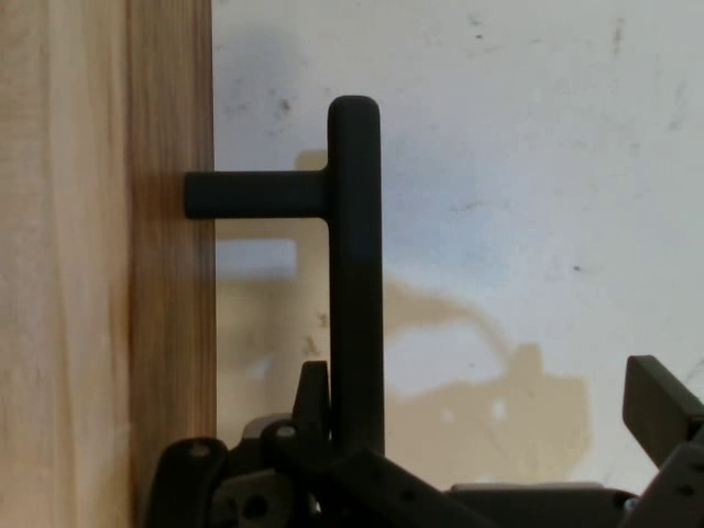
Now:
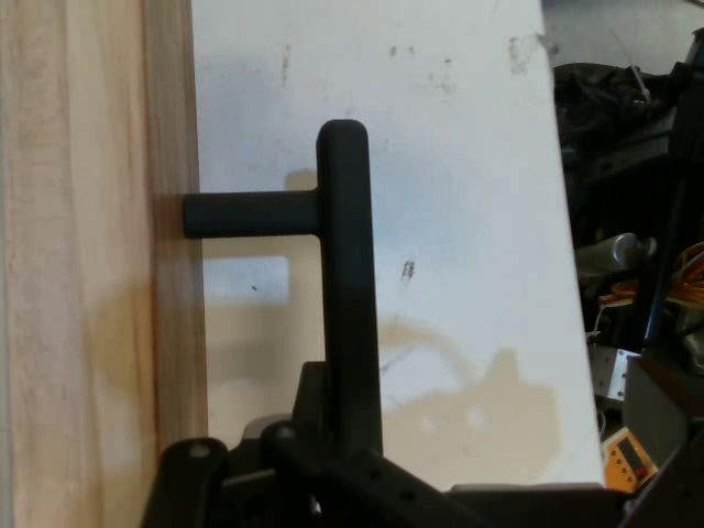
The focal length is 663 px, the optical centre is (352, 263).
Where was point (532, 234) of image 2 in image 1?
out of view
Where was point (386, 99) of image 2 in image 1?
out of view
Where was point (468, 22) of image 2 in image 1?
out of view
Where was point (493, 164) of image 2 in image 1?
out of view
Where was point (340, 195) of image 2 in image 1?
moved
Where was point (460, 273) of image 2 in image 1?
out of view
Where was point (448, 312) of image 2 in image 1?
out of view
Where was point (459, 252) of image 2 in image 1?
out of view
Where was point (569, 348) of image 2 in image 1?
out of view
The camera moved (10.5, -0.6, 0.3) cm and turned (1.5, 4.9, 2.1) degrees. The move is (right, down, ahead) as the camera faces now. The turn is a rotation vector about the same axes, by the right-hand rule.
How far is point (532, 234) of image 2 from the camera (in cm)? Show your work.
Match in image 1: out of view, so can't triangulate
Depth by eye ≈ 27.5 cm
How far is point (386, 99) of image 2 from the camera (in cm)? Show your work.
Match in image 1: out of view, so can't triangulate
Depth by eye ≈ 27.3 cm
